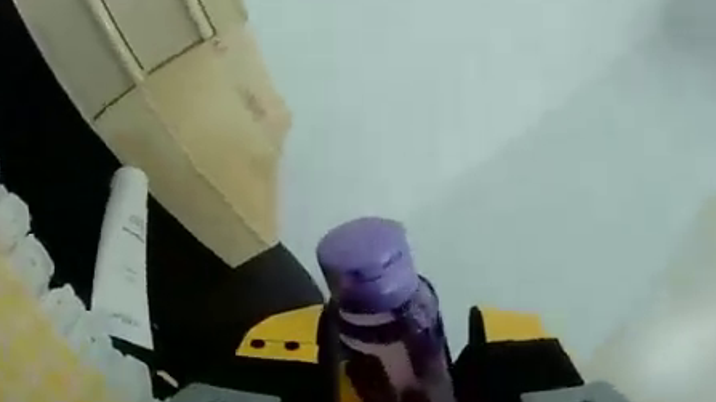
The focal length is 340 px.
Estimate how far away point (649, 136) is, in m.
0.743
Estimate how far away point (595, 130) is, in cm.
81.2
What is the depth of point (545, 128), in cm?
86.3
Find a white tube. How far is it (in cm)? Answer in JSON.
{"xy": [119, 284], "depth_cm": 12.5}
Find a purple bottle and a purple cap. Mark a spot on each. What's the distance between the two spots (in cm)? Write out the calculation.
Purple bottle: at (385, 305), depth ≈ 8.5 cm
Purple cap: at (364, 257), depth ≈ 8.4 cm
Difference across the image ≈ 1.5 cm
Depth difference = 8.5 - 8.4 = 0.1 cm
Total distance = sqrt(difference across the image^2 + depth difference^2) = sqrt(1.5^2 + 0.1^2) = 1.5 cm
